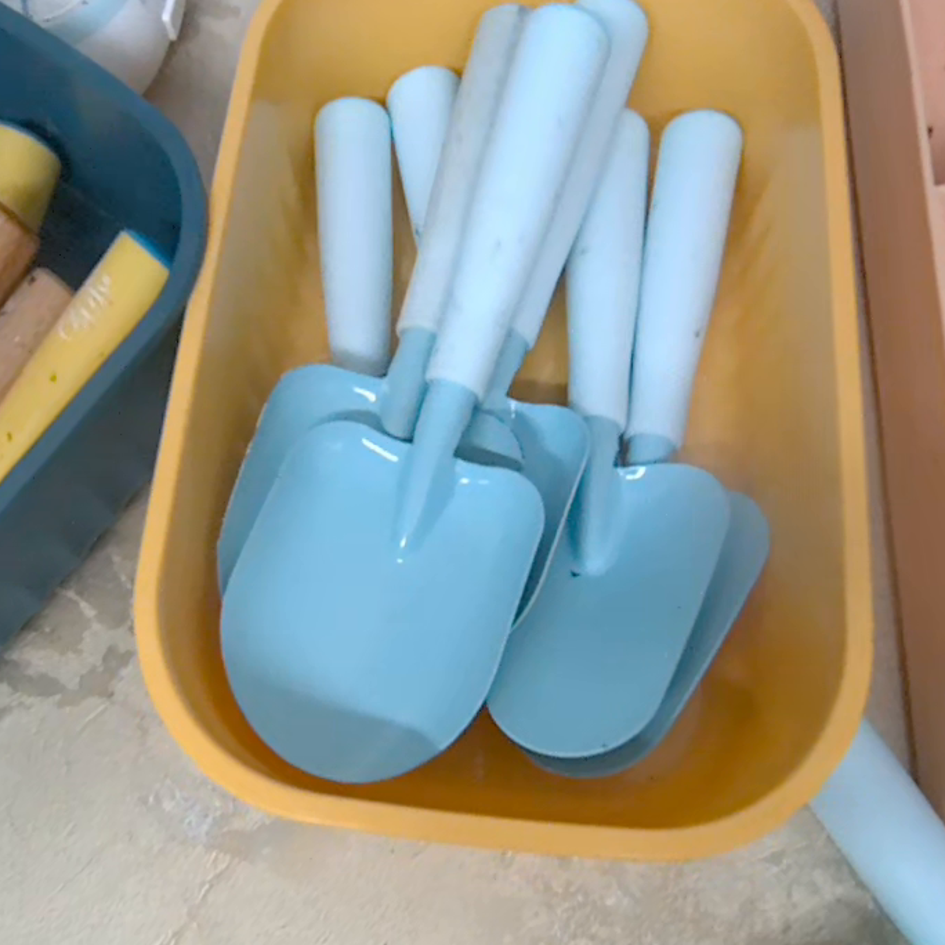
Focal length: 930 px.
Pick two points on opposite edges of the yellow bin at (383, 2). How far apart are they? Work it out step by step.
Real size ≈ 16.6 cm
Edges: (177, 364), (861, 407)
Apparent size = √((861 - 177)² + (407 - 364)²) = 685 px
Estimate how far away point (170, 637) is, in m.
0.22
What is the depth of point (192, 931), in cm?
25.6
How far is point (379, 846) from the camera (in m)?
0.26
